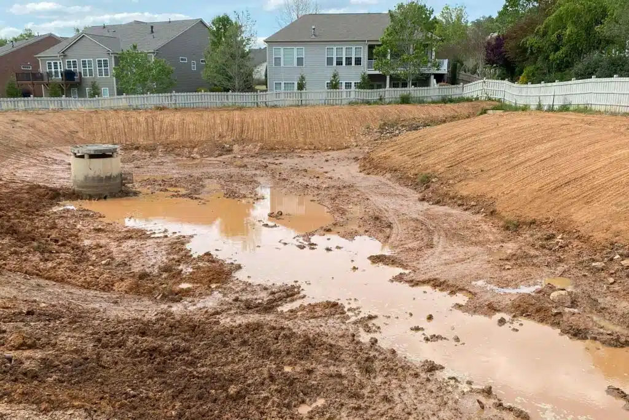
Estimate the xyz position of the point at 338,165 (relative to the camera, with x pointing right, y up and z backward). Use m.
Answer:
(0.96, 1.81, -20.89)

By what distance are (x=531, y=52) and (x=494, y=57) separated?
15.1ft

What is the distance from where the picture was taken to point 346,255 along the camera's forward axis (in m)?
10.3

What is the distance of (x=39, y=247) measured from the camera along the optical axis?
972 centimetres

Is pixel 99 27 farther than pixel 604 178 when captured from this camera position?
Yes

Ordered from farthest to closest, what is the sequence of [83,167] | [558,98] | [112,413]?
1. [558,98]
2. [83,167]
3. [112,413]

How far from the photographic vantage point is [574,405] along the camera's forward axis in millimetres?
5527

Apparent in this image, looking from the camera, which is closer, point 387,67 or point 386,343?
point 386,343

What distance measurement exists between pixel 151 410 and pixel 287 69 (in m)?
37.5

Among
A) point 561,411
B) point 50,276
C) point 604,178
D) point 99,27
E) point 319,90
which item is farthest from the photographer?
point 99,27

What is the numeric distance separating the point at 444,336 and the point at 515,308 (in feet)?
4.79

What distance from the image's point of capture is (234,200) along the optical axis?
15.3 m

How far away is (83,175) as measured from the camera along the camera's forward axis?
14.9m

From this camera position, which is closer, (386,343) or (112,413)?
(112,413)

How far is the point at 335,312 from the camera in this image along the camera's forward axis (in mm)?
7621

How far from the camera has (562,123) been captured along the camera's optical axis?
54.4 ft

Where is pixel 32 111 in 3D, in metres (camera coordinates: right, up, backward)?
(-15.31, 5.33, -28.03)

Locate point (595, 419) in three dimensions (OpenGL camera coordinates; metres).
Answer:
(2.88, -2.15, -5.29)

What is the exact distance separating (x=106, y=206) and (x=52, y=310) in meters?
8.09

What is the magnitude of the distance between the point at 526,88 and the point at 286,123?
12457 millimetres

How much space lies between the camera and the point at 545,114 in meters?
20.1

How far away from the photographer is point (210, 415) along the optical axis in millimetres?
4863

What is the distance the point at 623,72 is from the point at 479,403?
2553 centimetres
